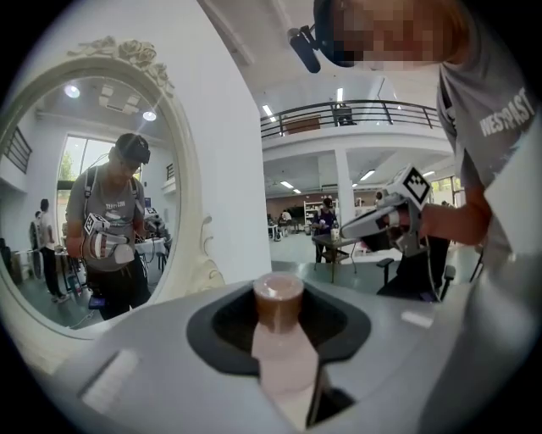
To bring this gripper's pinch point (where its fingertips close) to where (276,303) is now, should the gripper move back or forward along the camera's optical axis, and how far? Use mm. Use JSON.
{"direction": "back", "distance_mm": 30}

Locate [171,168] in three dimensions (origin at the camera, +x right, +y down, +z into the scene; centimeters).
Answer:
(-28.4, -13.3, 28.9)

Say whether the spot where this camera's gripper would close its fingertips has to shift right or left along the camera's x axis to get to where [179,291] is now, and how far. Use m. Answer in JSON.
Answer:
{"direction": "left", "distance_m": 0.244}

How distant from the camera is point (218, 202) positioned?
456 mm

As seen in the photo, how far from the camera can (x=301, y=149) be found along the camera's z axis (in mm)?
2630

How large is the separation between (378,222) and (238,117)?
777 mm

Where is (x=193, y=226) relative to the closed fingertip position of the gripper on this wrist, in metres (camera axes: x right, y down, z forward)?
(-0.225, -0.024, 0.204)

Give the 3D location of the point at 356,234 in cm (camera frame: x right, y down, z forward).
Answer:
(14.6, 3.3, 20.3)

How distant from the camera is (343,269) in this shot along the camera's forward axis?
95.40 inches

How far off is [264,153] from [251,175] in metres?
2.57

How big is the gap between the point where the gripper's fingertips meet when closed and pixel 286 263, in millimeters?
2891

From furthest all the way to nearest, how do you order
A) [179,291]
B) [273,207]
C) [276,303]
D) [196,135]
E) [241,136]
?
[273,207] → [241,136] → [196,135] → [179,291] → [276,303]

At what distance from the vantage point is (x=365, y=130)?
6.712ft

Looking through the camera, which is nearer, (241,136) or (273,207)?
(241,136)

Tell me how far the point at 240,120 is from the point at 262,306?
2.677 ft

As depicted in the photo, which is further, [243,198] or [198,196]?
[243,198]

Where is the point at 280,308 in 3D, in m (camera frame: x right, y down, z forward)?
(0.005, 0.067, 0.082)

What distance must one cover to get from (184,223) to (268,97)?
3924 mm

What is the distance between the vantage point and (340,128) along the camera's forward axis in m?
2.20

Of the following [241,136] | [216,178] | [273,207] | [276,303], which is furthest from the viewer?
[273,207]

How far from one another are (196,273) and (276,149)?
3077mm

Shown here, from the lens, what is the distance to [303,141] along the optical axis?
2.58 metres

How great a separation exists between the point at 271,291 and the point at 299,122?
11.930 feet

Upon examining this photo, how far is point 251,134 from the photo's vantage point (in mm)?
775

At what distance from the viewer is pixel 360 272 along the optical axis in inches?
88.63

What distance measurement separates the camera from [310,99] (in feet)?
8.46

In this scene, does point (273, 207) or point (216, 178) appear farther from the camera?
point (273, 207)
